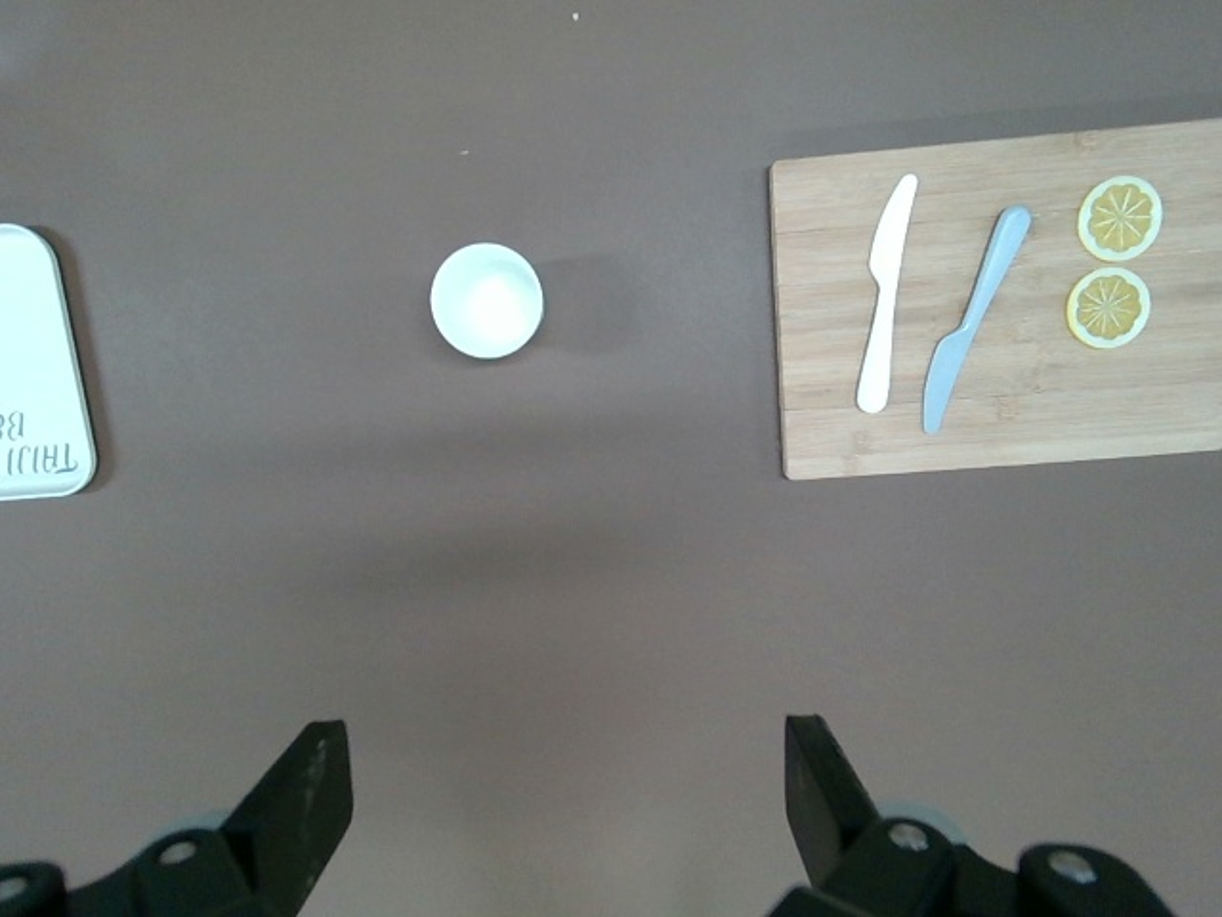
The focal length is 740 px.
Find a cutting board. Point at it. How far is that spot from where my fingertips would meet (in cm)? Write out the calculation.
Where the fingertips would meet: pixel (566, 730), depth ~ 16.4 cm
Cutting board: pixel (1037, 396), depth ~ 55.4 cm
Ahead = object depth - fingertip depth = 55.4 - 16.4 = 39.0 cm
Right of the fingertips ~ 33.0 cm
Down from the fingertips ~ -10.9 cm
Straight-line distance = sqrt(ahead**2 + right**2 + down**2) = sqrt(39.0**2 + 33.0**2 + (-10.9)**2) = 52.2 cm
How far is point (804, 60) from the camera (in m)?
0.54
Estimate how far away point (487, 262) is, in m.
0.50
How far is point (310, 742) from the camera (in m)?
0.14
